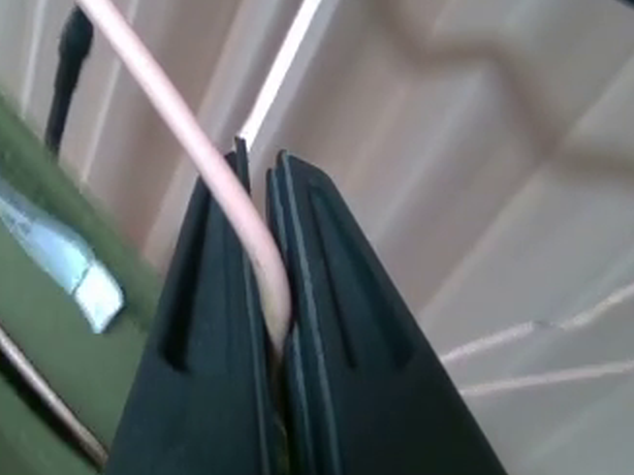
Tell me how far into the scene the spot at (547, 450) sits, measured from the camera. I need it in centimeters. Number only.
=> 79.1
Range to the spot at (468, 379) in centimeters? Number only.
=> 80.8
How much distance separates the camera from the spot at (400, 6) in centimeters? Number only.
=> 61.5
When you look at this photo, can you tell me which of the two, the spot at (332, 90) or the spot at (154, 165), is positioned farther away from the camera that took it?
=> spot at (154, 165)
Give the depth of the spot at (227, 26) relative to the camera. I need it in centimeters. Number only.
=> 70.9
